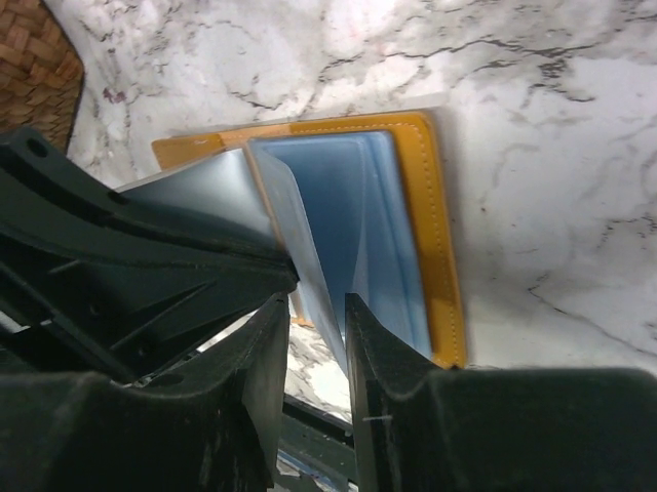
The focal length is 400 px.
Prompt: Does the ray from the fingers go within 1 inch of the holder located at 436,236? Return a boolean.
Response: false

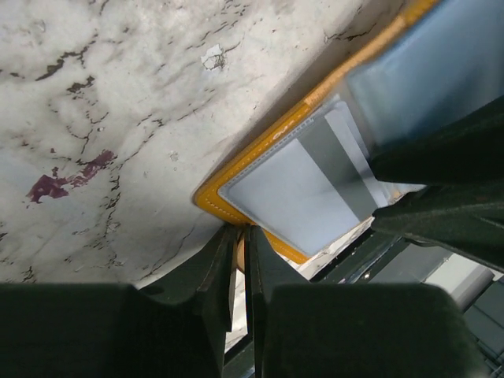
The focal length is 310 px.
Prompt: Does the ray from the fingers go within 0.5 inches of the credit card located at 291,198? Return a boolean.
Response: false

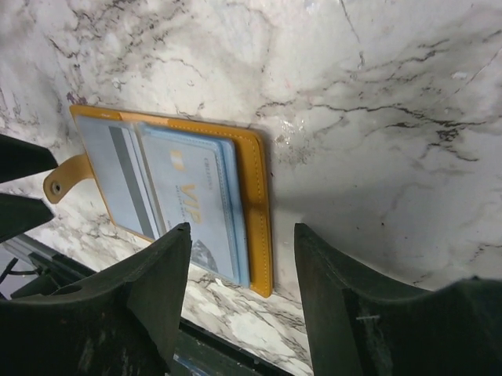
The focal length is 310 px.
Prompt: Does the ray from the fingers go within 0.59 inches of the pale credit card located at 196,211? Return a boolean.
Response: false

